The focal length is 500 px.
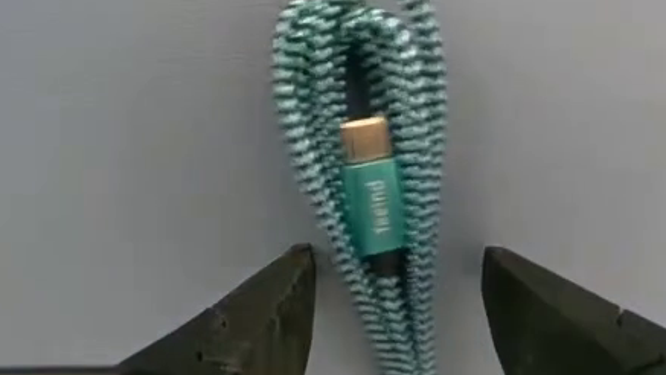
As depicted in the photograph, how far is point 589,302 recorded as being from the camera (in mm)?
76

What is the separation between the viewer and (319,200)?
3.75 inches

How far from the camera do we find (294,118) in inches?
3.59

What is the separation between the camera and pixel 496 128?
11.1cm

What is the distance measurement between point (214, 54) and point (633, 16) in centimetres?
9.0

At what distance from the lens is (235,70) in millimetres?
109

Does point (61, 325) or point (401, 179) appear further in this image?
point (61, 325)

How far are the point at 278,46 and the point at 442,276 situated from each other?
7.1 centimetres

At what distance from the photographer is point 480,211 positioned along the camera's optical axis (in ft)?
0.39

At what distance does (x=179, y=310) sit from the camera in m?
0.13

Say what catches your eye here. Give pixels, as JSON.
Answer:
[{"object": "teal USB-C cable", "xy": [375, 130]}]

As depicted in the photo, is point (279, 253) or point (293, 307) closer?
point (293, 307)

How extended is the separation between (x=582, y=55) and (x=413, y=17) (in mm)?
43

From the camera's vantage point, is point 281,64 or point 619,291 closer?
point 281,64

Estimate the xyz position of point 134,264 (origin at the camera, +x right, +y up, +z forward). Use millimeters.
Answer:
(-50, -19, 127)

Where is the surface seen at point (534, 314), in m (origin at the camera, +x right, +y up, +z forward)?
(0.033, -0.021, 0.080)

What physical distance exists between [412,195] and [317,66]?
0.03 m

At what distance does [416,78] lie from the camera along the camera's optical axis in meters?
0.09
